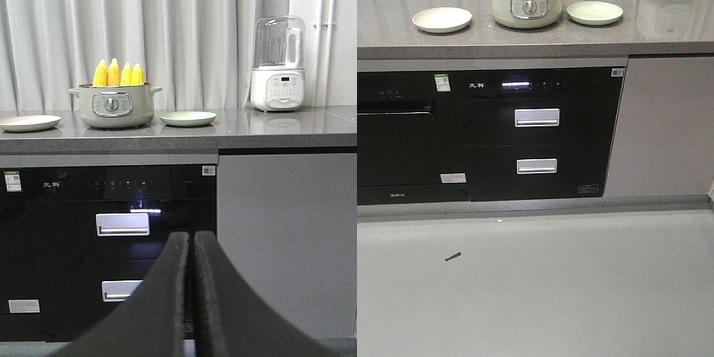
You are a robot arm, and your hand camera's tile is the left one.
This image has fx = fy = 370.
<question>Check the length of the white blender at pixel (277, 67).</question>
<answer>0.36 m</answer>
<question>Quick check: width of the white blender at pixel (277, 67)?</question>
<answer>0.21 m</answer>
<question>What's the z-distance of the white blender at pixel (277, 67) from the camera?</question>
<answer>1.46 m</answer>
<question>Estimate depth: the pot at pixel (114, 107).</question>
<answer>1.12 m</answer>
